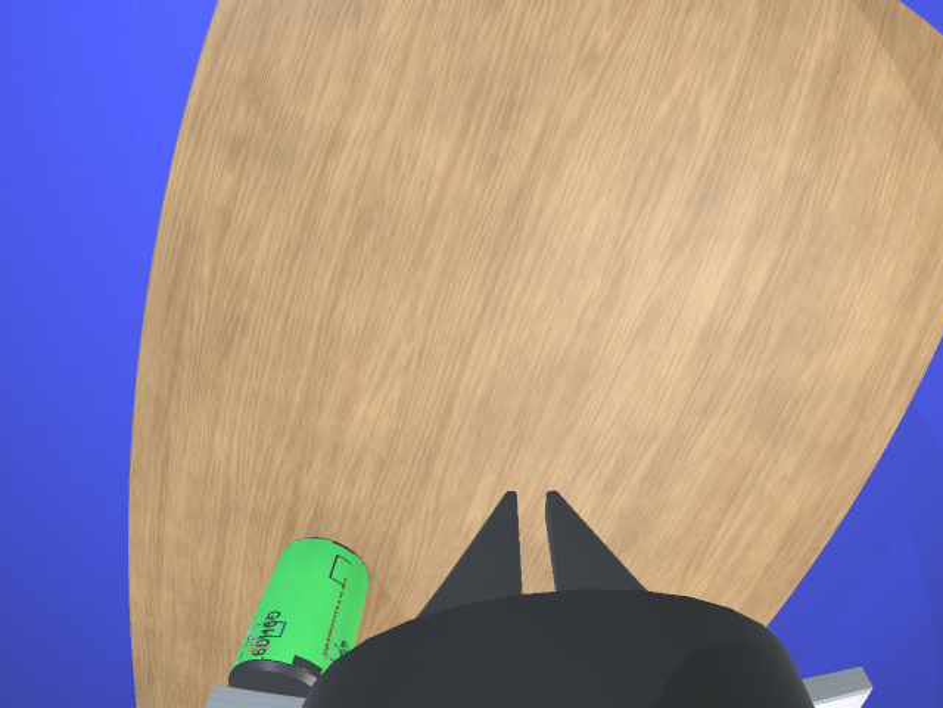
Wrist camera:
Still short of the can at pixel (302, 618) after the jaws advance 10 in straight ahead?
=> No
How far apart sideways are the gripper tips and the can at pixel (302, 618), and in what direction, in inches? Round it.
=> Left: 5 in
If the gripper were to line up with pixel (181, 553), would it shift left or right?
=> Left
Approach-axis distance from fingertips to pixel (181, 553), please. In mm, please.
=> Roughly 192 mm
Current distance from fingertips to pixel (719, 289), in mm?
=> Roughly 237 mm
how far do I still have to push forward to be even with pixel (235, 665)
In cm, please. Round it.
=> Roughly 8 cm
